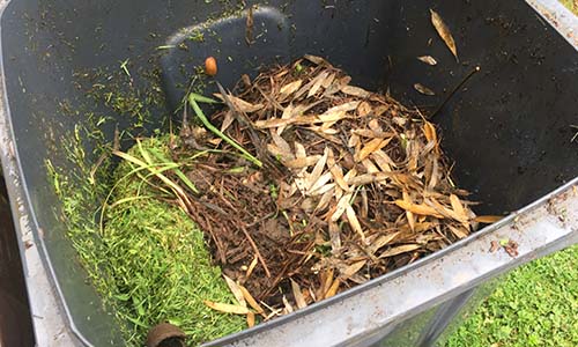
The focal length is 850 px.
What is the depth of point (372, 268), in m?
0.93
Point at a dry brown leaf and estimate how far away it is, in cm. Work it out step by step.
Location: (444, 32)
Edges: (430, 9), (457, 59)
Size in pixels = sqrt((457 - 430)^2 + (59 - 9)^2) = 57 px
Physical size ≈ 6.3 cm
Depth = focal length * physical size / size in pixels = 850 * 6.3 / 57 = 93.9 cm
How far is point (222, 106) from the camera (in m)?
1.04
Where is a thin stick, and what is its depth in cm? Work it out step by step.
Location: (256, 251)
Edges: (243, 227), (269, 277)
Size in pixels = sqrt((269 - 243)^2 + (277 - 227)^2) = 56 px
Physical size ≈ 6.2 cm
Depth = focal length * physical size / size in pixels = 850 * 6.2 / 56 = 94.1 cm
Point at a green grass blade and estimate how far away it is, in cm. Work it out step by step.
Location: (221, 134)
Edges: (189, 101), (261, 167)
Size in pixels = sqrt((261 - 189)^2 + (167 - 101)^2) = 98 px
Physical size ≈ 11.7 cm
Depth = focal length * physical size / size in pixels = 850 * 11.7 / 98 = 101.5 cm
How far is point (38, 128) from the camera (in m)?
0.81
